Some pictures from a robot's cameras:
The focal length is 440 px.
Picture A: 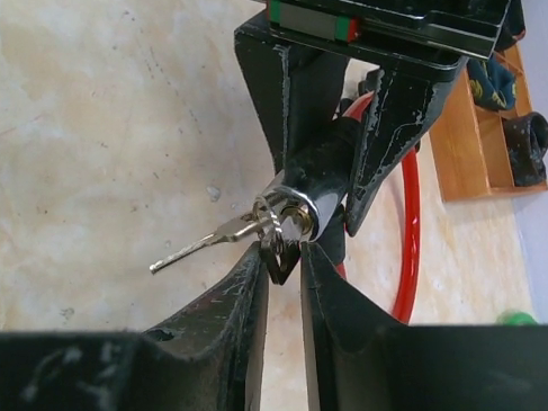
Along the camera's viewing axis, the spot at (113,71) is 0.20 m out.
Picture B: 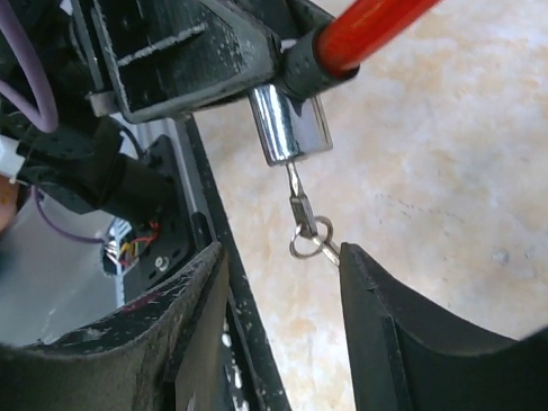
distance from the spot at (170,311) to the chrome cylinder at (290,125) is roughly 0.08 m
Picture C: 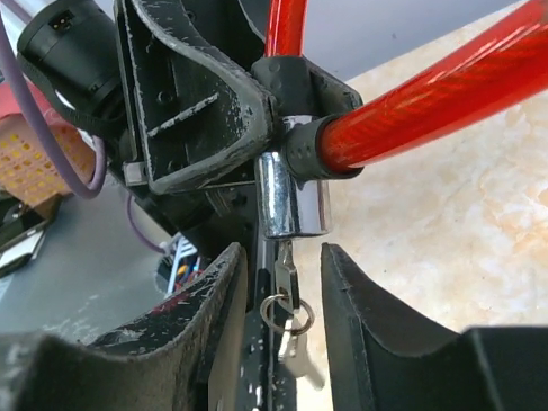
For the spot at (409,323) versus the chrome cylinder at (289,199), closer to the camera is the spot at (409,323).
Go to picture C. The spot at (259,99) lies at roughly 0.13 m from the camera.
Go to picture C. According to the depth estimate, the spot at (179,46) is 0.16 m from the camera.
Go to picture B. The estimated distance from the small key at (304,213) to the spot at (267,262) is 0.21 m.
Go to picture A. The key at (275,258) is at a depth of 0.14 m.
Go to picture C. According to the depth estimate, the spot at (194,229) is 0.45 m from the camera.
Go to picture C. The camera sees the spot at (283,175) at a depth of 0.14 m.
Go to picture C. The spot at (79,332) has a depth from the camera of 0.54 m.
